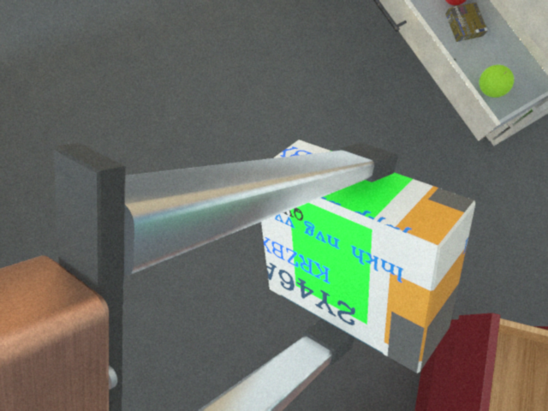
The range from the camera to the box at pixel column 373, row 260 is 18.2 centimeters.
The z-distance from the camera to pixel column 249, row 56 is 145.4 centimeters.
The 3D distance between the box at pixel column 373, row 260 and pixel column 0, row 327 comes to 12.8 centimeters.
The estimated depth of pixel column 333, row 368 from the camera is 125.8 centimeters.
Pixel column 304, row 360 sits 20.0 centimeters from the camera.
